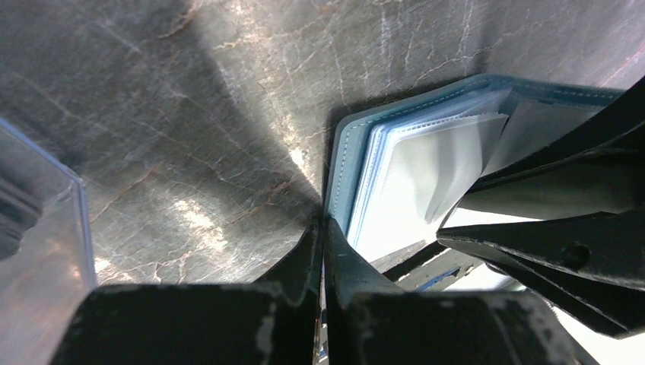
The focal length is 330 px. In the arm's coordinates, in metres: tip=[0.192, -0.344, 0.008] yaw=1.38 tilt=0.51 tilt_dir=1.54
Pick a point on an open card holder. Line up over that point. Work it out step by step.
Open card holder: pixel (344, 160)
Going straight down, the gripper lands at: (321, 221)
Error right in the image ≈ 0.008 m
Error up in the image ≈ 0.039 m
Image right, in the arm's axes = (cos(yaw), sin(yaw)) = (cos(1.38), sin(1.38)) = (0.190, 0.982)
Image up, in the arm's axes = (-sin(yaw), cos(yaw)) = (-0.982, 0.190)
Move = error right × image right + error up × image up = 0.008 × (0.190, 0.982) + 0.039 × (-0.982, 0.190) = (-0.037, 0.015) m
Goal = tip + move = (0.192, -0.344) + (-0.037, 0.015) = (0.155, -0.329) m
Distance to move = √((-0.037)² + 0.015²) = 0.040 m
Lined up to begin with (within 0.02 m)? 0.040 ≥ 0.02, so no
